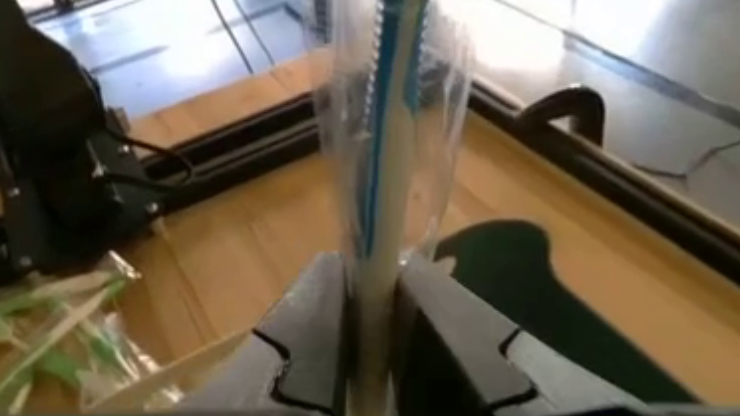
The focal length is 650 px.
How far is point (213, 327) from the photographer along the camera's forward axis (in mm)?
452

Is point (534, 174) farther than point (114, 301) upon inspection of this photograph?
Yes

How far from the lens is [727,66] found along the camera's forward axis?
2.136m

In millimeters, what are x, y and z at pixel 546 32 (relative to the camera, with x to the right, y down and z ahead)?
(659, -664, 2457)

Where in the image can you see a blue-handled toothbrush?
[388,64]

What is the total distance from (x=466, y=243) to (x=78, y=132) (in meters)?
0.307

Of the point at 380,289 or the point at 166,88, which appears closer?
the point at 380,289

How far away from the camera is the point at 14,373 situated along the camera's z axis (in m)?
0.419

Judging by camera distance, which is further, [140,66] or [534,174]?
[140,66]

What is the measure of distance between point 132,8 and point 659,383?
329.7cm

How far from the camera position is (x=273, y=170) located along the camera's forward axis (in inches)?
22.91

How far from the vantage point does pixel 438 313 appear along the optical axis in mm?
82

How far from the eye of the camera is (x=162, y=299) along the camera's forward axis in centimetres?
47.6

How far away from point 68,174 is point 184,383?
239mm

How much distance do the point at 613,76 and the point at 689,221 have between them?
73.43 inches

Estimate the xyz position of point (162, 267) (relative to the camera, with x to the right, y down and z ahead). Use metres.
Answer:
(-0.165, 0.047, 0.502)

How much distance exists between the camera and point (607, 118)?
2013mm

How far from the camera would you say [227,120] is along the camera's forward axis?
639mm
